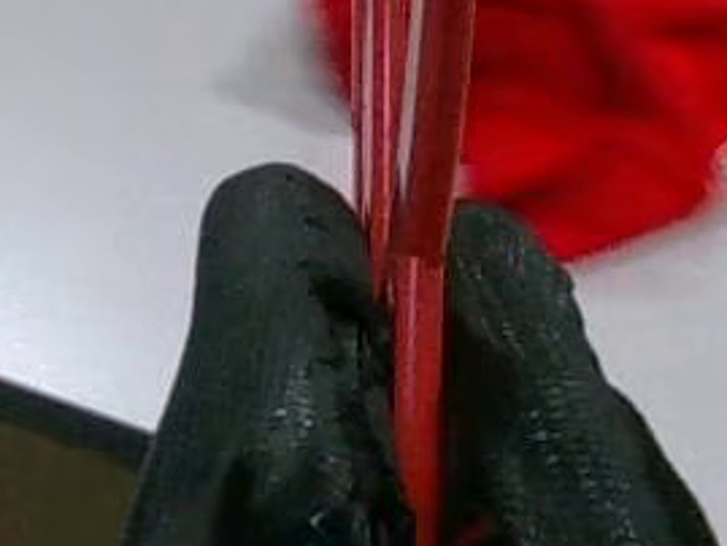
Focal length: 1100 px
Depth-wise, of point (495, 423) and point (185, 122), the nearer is point (495, 423).
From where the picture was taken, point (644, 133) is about 36.7 centimeters away.
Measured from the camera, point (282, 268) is 7.3 centimeters away.
